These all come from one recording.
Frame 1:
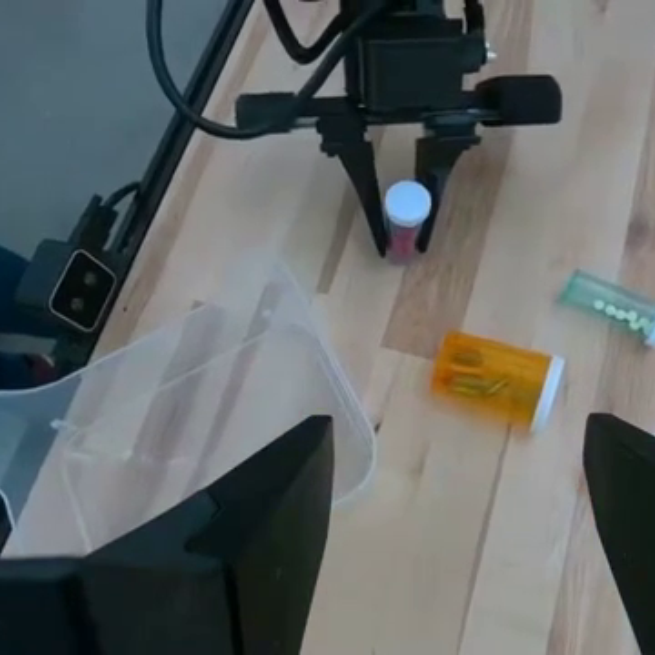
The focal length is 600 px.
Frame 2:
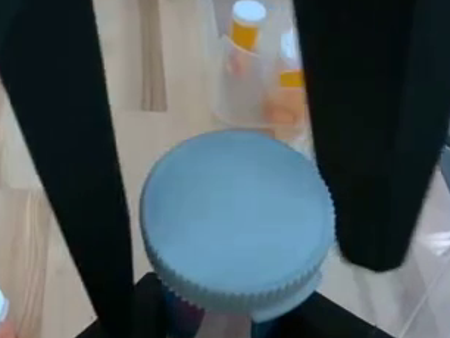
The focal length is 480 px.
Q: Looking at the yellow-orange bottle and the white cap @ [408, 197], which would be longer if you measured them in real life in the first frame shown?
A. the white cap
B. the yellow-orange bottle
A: B
